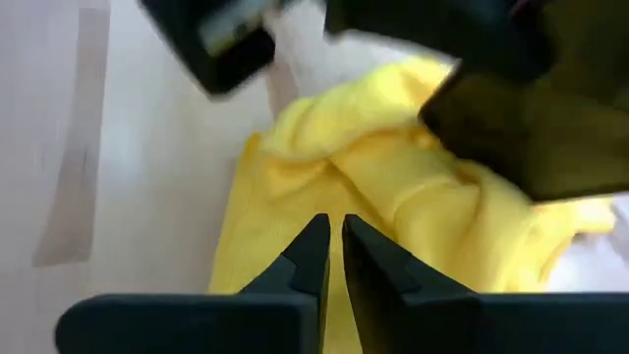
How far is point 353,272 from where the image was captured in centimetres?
9.0

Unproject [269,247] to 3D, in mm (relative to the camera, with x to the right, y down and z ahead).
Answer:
(-20, 31, 144)

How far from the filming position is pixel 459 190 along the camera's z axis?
14.4 centimetres

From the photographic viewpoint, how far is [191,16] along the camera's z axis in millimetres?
92

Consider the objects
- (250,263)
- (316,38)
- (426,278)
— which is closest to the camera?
(426,278)

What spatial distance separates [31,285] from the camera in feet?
0.388

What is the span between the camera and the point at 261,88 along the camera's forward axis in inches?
7.86

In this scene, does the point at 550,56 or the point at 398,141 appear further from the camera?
the point at 398,141

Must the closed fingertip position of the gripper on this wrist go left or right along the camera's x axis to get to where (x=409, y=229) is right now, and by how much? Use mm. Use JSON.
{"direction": "right", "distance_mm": 30}

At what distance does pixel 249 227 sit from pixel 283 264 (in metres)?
0.081

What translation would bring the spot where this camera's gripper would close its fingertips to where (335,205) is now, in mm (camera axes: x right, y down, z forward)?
(0, -5, 51)

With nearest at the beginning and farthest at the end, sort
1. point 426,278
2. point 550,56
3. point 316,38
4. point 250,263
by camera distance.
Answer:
point 426,278
point 550,56
point 250,263
point 316,38

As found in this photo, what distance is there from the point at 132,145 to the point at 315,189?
3.69 inches

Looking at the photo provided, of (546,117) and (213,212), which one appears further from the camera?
(213,212)

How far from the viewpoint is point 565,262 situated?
18.6 centimetres

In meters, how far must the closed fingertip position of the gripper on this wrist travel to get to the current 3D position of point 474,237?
0.061

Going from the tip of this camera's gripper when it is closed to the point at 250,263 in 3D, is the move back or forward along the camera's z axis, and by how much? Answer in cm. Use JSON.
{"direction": "forward", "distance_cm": 2.9}

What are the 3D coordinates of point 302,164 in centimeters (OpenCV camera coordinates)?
(-0.6, -0.7, 16.3)

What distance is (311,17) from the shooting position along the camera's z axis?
253 mm

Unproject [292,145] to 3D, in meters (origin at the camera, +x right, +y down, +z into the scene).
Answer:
(-0.011, -0.017, 0.163)

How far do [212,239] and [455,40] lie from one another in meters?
0.122

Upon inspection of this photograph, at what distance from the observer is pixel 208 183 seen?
0.158 metres

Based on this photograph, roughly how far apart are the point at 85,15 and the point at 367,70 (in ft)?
0.609

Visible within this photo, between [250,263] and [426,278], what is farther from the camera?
[250,263]

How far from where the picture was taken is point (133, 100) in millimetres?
172

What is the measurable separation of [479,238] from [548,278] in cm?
8.4

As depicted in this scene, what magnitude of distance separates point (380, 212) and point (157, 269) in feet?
0.326
